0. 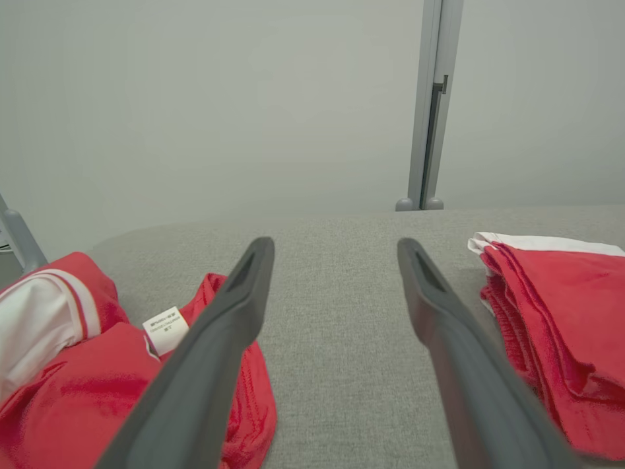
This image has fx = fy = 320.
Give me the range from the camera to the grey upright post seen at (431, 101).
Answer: approx. 61.7 centimeters
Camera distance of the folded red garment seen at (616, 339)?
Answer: approx. 17.8 centimeters
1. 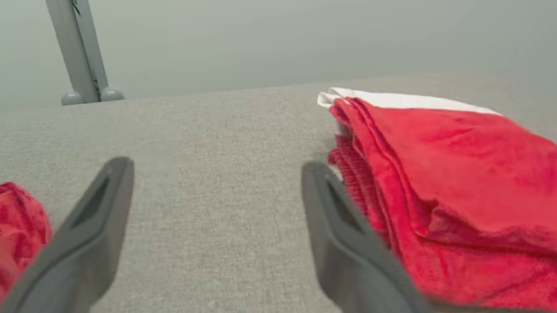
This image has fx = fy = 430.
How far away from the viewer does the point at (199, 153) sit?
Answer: approx. 32.6 centimeters
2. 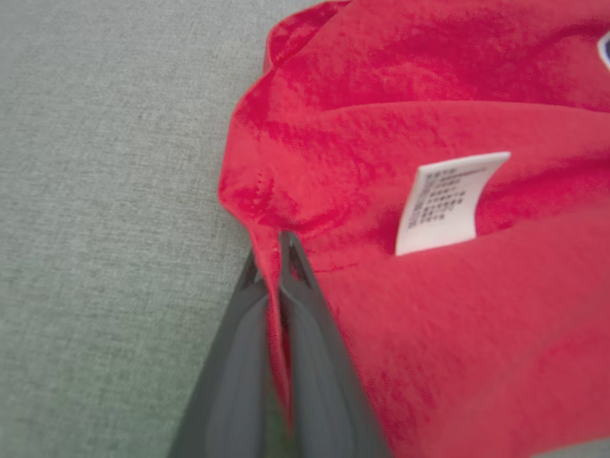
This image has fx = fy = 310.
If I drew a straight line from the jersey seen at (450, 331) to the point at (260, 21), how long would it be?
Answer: approx. 18.3 centimeters
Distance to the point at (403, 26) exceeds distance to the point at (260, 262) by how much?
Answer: approx. 3.9 centimeters
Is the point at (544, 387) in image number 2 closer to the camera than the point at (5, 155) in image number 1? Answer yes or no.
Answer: yes
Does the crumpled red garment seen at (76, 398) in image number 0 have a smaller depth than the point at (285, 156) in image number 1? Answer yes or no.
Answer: yes
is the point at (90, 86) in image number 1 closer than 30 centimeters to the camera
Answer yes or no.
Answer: no
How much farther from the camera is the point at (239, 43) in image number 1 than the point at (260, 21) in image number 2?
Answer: 50.7 centimeters
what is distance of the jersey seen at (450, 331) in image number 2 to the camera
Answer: approx. 8.5 centimeters
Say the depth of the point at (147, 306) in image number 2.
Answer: approx. 9.3 centimeters
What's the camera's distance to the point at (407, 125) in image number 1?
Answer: approx. 29.5 centimeters
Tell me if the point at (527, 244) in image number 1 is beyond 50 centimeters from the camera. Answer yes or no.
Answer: no
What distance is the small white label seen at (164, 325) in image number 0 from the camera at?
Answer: approx. 25.6 centimeters
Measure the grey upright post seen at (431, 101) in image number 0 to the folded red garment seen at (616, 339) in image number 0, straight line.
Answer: approx. 55.2 centimeters
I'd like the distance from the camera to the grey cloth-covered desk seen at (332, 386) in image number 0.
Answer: approx. 21.9 centimeters
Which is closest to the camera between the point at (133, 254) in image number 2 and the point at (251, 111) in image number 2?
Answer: the point at (133, 254) in image number 2
